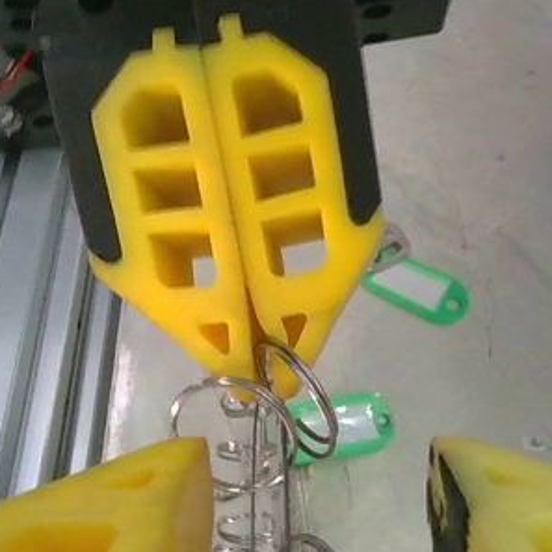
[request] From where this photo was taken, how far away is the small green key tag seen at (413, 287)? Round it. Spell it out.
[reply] twelve inches
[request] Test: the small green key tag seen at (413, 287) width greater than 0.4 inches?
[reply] yes
